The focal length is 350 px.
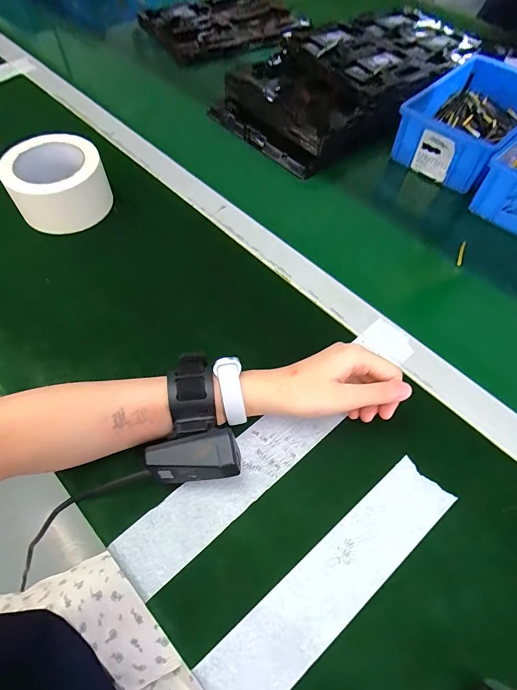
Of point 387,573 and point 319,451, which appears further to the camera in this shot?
point 319,451

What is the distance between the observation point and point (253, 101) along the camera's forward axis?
62.9 centimetres

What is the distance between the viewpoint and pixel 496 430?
0.326 meters

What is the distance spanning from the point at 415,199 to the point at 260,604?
573 mm

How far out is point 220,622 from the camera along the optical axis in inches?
8.75

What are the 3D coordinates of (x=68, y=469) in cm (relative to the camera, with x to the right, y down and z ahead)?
(-15.9, 10.8, 27.4)

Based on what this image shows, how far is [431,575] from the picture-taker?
0.247 metres

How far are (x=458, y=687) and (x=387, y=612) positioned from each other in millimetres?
57

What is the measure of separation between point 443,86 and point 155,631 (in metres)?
0.797

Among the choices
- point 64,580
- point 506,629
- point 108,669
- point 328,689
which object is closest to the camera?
point 328,689

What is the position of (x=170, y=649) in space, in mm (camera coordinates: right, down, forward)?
(-93, 327, 322)

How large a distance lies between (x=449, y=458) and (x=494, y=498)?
0.145ft

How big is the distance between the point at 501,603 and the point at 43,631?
15.87 inches

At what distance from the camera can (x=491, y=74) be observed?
625mm

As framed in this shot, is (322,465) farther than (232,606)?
Yes

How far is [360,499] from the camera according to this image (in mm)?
280

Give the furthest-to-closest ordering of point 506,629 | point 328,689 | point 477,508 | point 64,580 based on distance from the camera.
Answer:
point 64,580 > point 477,508 > point 506,629 > point 328,689

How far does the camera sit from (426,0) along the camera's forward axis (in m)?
1.811

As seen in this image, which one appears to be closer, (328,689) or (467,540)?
(328,689)

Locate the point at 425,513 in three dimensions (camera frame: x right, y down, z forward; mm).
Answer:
(136, 143, 276)

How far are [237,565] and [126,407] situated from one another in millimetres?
149

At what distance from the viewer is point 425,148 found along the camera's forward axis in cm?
54.5

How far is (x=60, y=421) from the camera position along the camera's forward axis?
252 mm
